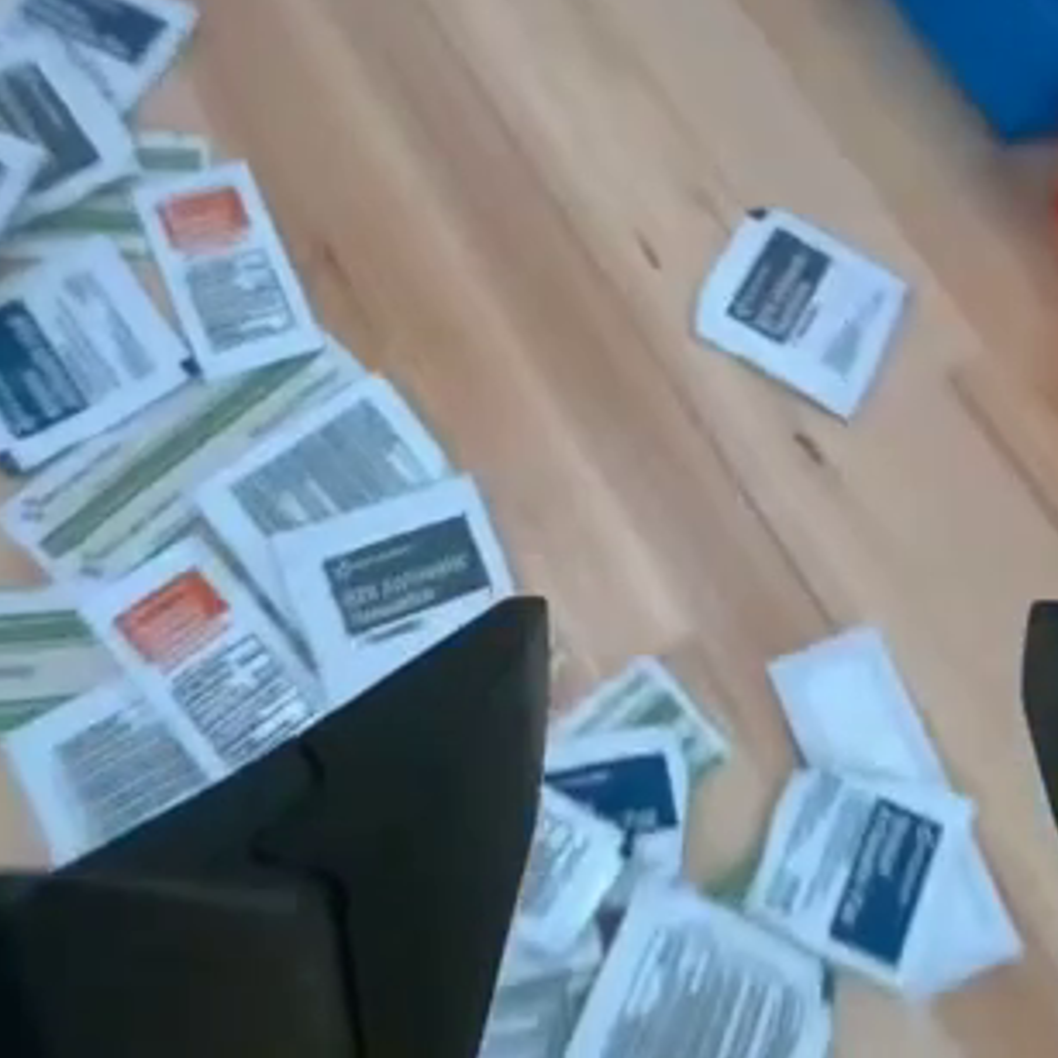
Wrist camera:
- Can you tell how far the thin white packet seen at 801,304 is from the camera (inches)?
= 13.3
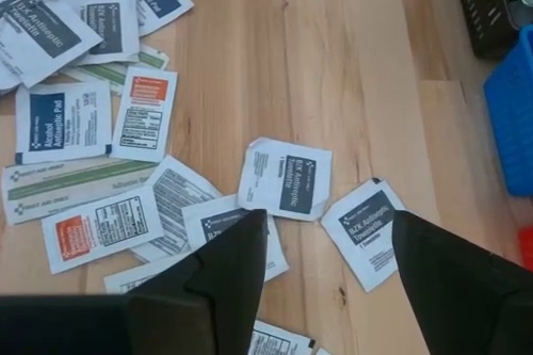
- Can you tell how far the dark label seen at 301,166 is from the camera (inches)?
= 8.9
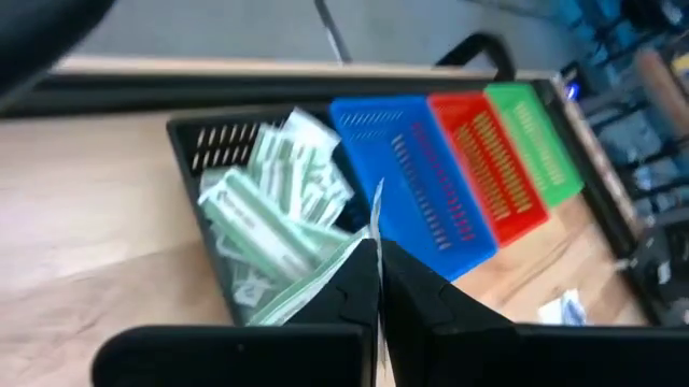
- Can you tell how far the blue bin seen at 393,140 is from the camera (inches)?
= 13.7
